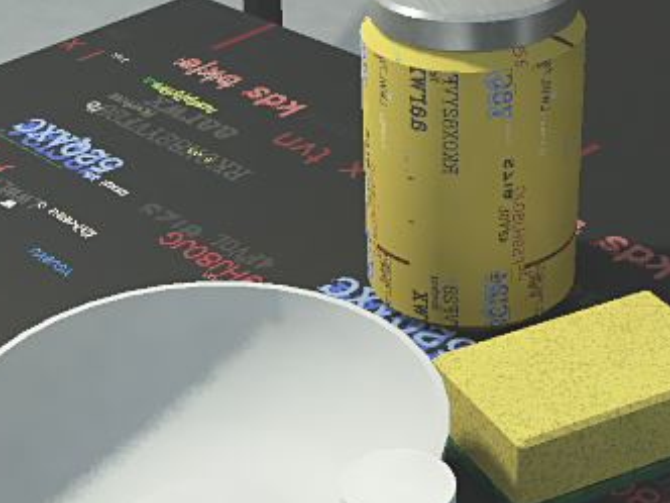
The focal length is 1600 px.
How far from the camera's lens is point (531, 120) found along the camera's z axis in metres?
0.605

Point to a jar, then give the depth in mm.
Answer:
[473, 134], 603 mm

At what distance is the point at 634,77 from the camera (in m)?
1.178

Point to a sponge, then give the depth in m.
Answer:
(590, 405), 0.547 m

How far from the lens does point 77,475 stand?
562 mm

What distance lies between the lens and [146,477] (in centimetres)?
57.0

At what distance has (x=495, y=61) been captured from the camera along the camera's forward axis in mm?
591

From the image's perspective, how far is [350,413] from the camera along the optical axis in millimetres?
570

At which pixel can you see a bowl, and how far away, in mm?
(180,453), 580 mm

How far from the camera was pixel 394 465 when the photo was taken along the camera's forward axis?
16.45 inches
